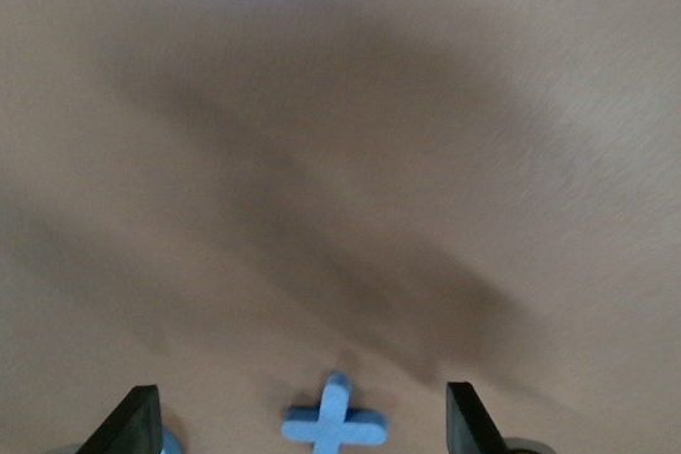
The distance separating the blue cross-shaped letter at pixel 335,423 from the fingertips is 2.1 centimeters.
